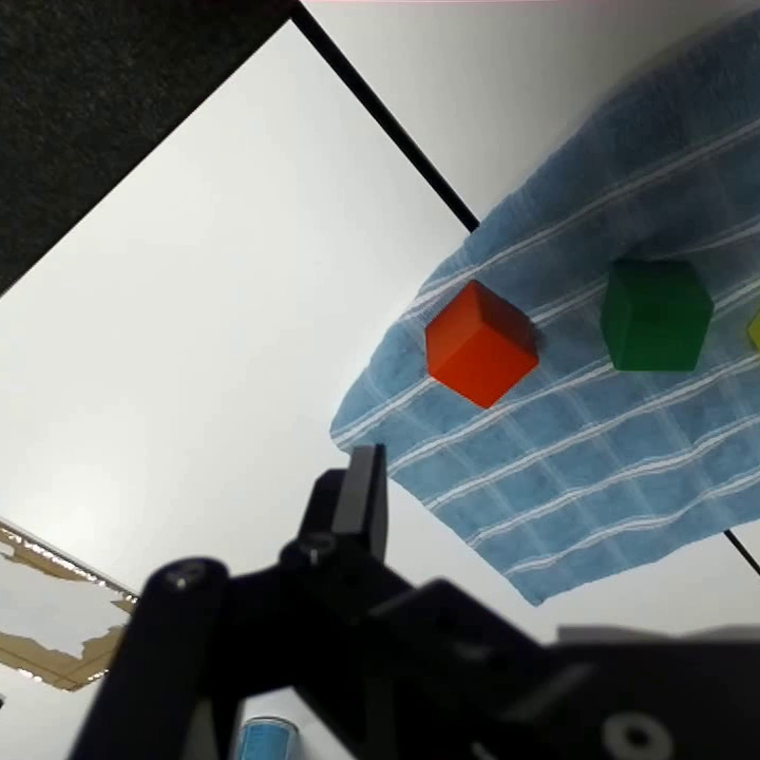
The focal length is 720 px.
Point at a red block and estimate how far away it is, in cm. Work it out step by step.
Location: (478, 334)
Opposite edges: (444, 383), (517, 308)
Size in pixels = sqrt((517 - 444)^2 + (383 - 308)^2) = 105 px
Real size ≈ 6.8 cm
Depth = focal length * real size / size in pixels = 720 * 6.8 / 105 = 46.6 cm
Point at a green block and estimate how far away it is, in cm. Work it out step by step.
Location: (657, 302)
Opposite edges: (655, 369), (657, 262)
Size in pixels = sqrt((657 - 655)^2 + (369 - 262)^2) = 107 px
Real size ≈ 6.6 cm
Depth = focal length * real size / size in pixels = 720 * 6.6 / 107 = 44.4 cm
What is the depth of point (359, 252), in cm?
45.2
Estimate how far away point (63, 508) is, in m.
0.60
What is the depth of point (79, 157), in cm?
117.5
